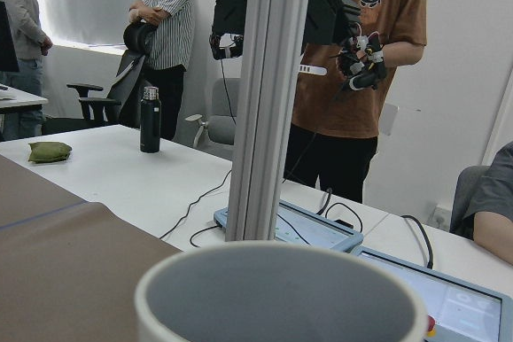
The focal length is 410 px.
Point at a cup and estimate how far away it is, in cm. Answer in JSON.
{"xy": [244, 319], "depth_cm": 16.0}
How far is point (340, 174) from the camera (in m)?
1.578
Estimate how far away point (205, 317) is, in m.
0.153
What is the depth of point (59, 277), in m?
0.581
